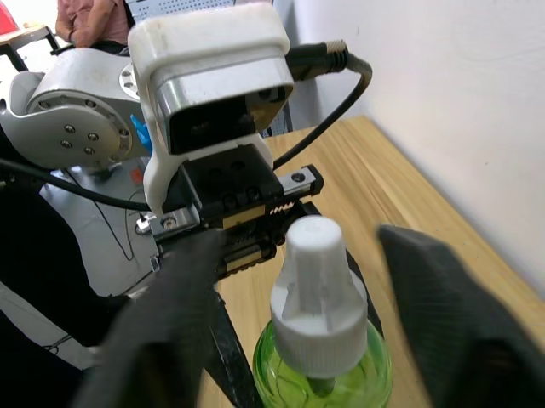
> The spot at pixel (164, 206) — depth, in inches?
The spot at pixel (164, 206) sits about 5.9 in away.
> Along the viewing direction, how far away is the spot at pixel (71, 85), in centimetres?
About 17.8 cm.
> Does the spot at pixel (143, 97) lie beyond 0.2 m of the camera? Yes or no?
no
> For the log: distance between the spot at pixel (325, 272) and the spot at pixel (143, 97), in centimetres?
Around 7.5 cm, point to point.
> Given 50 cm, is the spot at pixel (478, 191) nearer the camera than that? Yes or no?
yes
